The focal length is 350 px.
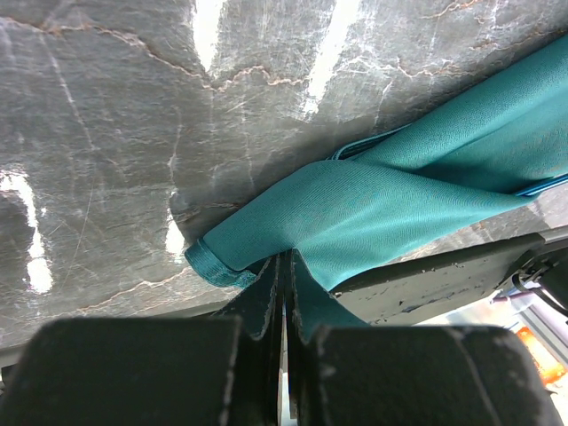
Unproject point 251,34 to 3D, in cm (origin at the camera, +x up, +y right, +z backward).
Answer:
(4.7, -1.0, -8.9)

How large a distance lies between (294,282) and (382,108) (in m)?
0.072

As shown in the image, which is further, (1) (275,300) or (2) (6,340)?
(2) (6,340)

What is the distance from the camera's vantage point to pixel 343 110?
12.2 centimetres

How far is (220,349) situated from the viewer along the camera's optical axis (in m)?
0.032

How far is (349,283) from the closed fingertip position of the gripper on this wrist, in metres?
0.108

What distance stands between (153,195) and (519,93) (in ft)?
0.463

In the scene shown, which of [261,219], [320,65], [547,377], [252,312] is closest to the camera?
[252,312]

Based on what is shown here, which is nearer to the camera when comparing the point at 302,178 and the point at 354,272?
the point at 302,178

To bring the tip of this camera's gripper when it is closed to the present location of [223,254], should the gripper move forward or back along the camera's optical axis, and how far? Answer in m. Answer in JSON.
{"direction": "back", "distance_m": 0.021}

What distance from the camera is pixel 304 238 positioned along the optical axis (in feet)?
0.428

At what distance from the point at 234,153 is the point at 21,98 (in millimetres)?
57

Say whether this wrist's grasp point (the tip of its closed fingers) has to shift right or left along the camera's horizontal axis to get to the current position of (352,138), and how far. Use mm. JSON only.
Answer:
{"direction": "right", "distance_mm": 26}

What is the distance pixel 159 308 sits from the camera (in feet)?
0.524

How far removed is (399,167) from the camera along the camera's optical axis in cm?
13.5

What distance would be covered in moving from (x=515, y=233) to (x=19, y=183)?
36.8 centimetres

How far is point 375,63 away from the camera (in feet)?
0.371

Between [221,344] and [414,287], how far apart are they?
299 mm

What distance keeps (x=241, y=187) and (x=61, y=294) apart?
0.253 feet

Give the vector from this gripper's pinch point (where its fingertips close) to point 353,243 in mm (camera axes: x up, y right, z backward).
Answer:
(6, 30, -5)

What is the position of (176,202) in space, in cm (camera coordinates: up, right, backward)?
(0.4, -3.9, -11.9)

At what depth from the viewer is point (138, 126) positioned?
94 millimetres

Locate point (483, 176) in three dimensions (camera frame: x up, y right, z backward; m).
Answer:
(0.018, 0.093, -0.166)

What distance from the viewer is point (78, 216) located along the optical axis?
4.18 inches

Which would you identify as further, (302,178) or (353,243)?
(353,243)

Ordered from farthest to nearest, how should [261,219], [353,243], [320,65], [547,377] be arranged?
1. [547,377]
2. [353,243]
3. [261,219]
4. [320,65]

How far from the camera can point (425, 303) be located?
0.352 m
